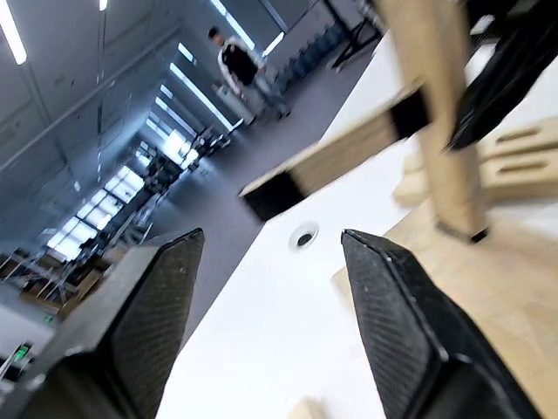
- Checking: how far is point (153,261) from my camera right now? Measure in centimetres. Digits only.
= 6.6
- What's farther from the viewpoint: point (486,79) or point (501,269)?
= point (501,269)
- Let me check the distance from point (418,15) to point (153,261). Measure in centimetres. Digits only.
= 15.0
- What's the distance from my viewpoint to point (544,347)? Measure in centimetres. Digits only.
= 13.2
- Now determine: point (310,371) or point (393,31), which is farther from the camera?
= point (310,371)
